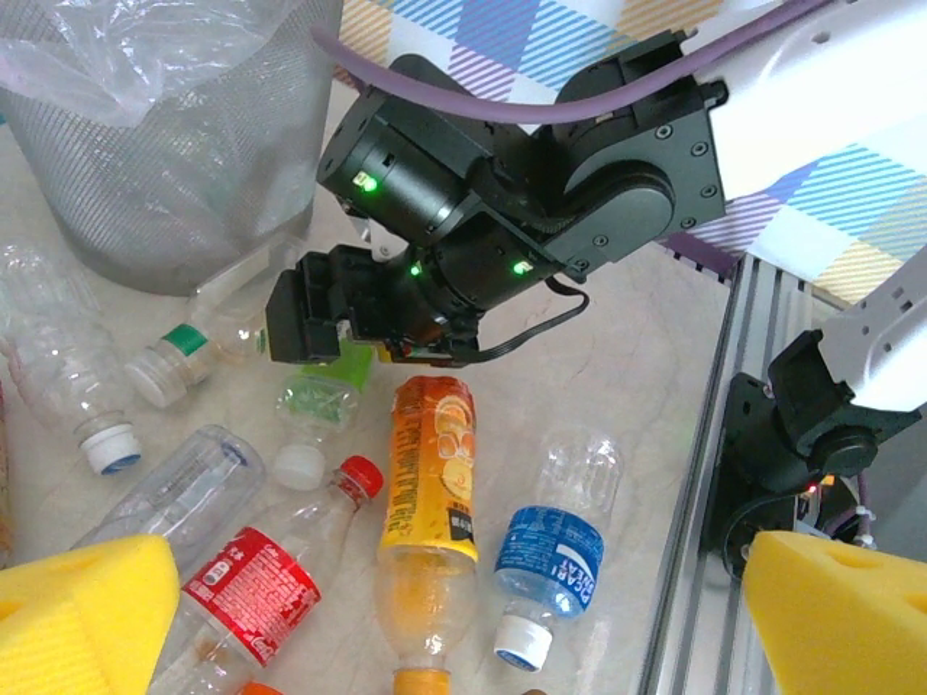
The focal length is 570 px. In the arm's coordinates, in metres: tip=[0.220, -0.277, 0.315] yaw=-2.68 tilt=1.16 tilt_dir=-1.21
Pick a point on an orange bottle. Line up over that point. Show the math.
Orange bottle: at (428, 493)
Spot straight below the gripper: below the image
Error right in the image: about 0.036 m
Error up in the image: about 0.125 m
Image right, in the arm's axes = (cos(yaw), sin(yaw)) = (cos(-2.68), sin(-2.68)) = (-0.895, -0.445)
Image up, in the arm's axes = (-sin(yaw), cos(yaw)) = (0.445, -0.895)
Move = error right * image right + error up * image up = 0.036 * (-0.895, -0.445) + 0.125 * (0.445, -0.895) = (0.023, -0.128) m
Target = tip + move = (0.220, -0.277) + (0.023, -0.128) = (0.243, -0.405) m
Length of the move = sqrt(0.023^2 + (-0.128)^2) = 0.130 m
Already lined up (within 0.02 m)? 0.130 >= 0.02, so no
